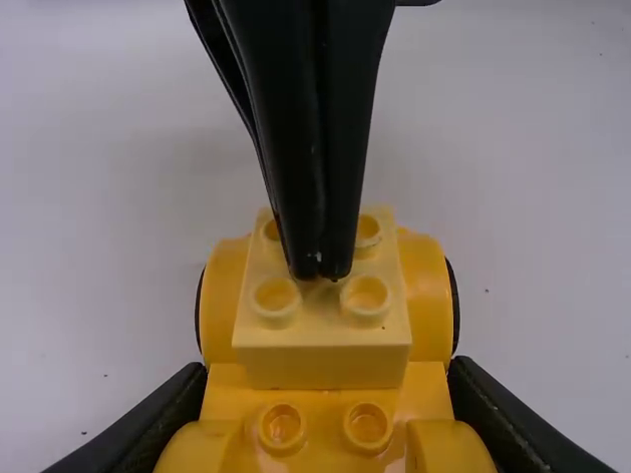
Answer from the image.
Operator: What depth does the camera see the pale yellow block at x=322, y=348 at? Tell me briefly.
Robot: It's roughly 72 millimeters from the lens.
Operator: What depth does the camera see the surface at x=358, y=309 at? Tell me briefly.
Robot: It's roughly 73 millimeters from the lens.
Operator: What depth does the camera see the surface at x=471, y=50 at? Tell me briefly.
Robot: It's roughly 222 millimeters from the lens.
